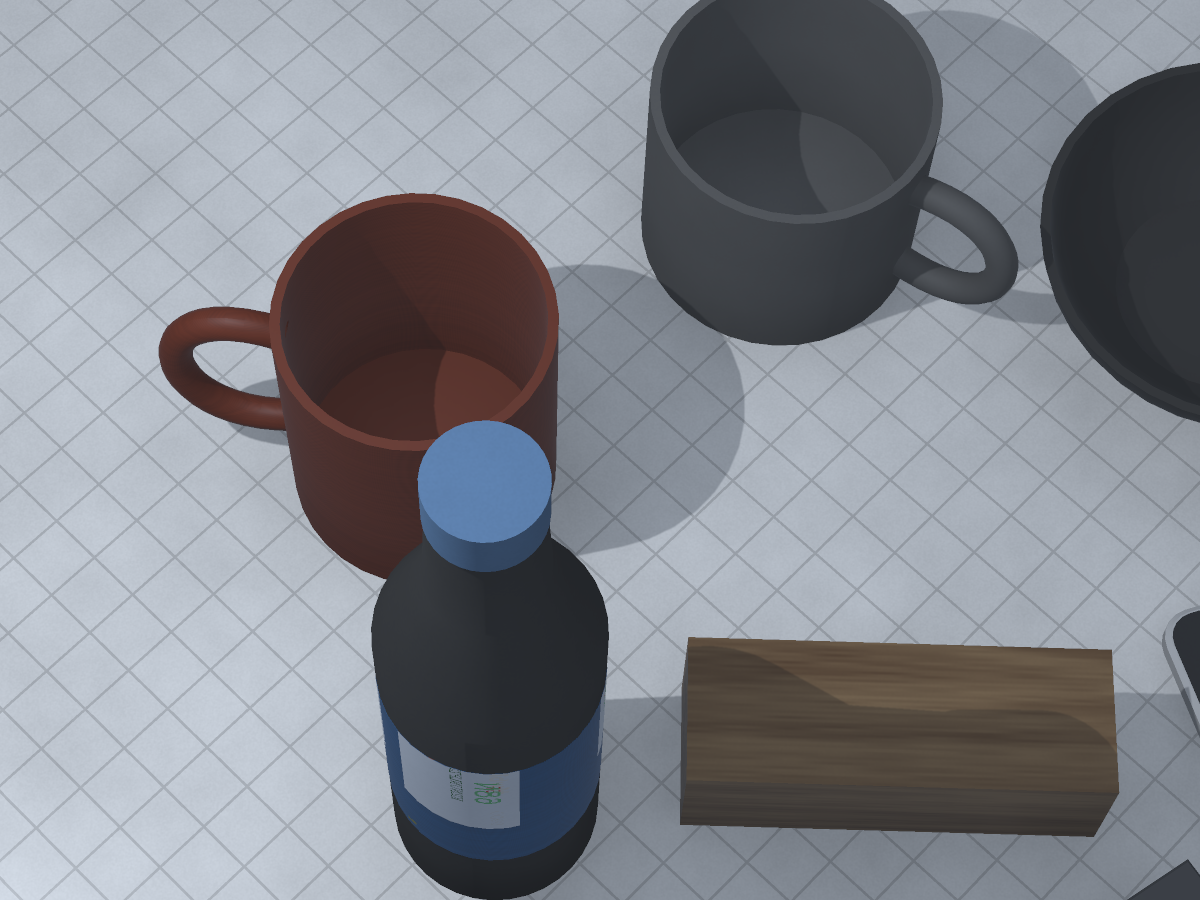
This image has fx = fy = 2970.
Could you estimate how far the block at (897, 737) is from the camera, in centimetres? Number only. 84
How far does the camera sit from the bottle at (491, 673), in centimetres? Number only. 72
Depth to point (797, 105), please. (Unit: centimetres) Number only. 97
